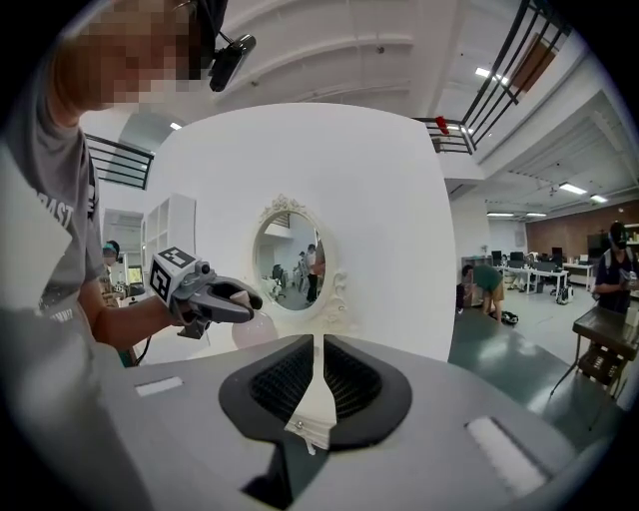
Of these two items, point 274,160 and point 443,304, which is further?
point 274,160

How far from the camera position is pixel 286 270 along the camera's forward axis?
87.1 cm

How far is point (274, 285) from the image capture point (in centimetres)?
90.3

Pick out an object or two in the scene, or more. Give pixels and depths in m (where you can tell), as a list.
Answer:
- bottle (252, 330): 0.219 m
- oval mirror (291, 260)

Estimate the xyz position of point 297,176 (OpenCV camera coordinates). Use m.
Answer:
(-0.136, -0.473, 0.818)

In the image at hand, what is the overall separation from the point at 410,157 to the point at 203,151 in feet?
6.145

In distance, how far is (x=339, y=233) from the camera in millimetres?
765

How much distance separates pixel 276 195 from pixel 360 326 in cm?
89.3

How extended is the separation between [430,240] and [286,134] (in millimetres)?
1103

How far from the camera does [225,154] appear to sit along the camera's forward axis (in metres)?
1.022

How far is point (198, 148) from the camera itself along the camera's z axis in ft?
3.901

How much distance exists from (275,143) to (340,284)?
101.8cm

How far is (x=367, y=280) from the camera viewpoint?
73.5cm

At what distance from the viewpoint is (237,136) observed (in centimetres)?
99.3

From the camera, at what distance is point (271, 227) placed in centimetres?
87.0

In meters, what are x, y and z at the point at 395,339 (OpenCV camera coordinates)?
(0.404, 0.445, 0.697)

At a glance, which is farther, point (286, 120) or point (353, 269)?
point (286, 120)

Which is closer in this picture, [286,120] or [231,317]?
[231,317]
